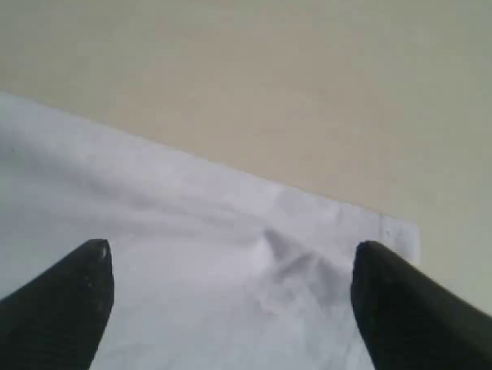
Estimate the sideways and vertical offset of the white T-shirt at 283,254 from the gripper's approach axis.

right 29 mm / down 55 mm

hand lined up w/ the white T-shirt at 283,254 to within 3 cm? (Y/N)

N

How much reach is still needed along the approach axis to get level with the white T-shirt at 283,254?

about 87 mm

